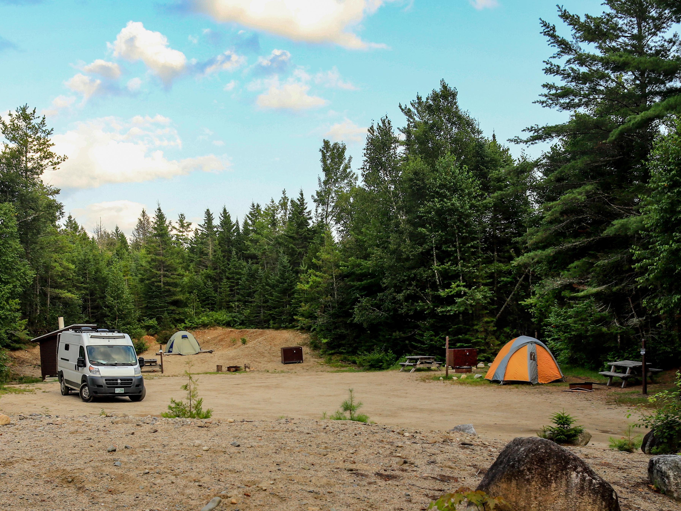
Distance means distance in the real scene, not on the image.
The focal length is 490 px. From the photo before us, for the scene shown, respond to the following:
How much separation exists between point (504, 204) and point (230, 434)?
26753mm

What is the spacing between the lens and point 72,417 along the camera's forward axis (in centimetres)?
955

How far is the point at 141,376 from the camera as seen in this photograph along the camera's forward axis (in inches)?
592

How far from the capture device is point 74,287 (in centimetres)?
4218

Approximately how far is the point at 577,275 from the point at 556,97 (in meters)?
6.84

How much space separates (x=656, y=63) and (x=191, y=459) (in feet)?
58.7

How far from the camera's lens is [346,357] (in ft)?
111

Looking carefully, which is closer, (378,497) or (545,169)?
(378,497)

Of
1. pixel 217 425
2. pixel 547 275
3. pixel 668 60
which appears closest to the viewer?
pixel 217 425

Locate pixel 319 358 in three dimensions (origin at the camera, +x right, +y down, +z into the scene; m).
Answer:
(-1.52, 7.38, 35.32)

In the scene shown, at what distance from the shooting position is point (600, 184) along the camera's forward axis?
19525 millimetres

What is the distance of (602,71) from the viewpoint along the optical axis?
17.9m

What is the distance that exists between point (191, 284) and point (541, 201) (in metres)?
40.3

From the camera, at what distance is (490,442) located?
7843 mm

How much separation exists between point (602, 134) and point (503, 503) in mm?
17618

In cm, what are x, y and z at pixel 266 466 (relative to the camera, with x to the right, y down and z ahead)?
(-84, 240, 560)

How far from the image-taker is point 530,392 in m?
16.7

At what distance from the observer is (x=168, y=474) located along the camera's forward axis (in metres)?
5.21

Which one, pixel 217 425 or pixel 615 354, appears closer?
pixel 217 425

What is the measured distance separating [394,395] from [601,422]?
7.05m

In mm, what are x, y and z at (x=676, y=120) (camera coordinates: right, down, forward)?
(8988, -3603, 13147)

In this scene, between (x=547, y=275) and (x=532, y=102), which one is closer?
(x=532, y=102)

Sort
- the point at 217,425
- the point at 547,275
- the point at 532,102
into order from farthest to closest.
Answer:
the point at 547,275 → the point at 532,102 → the point at 217,425
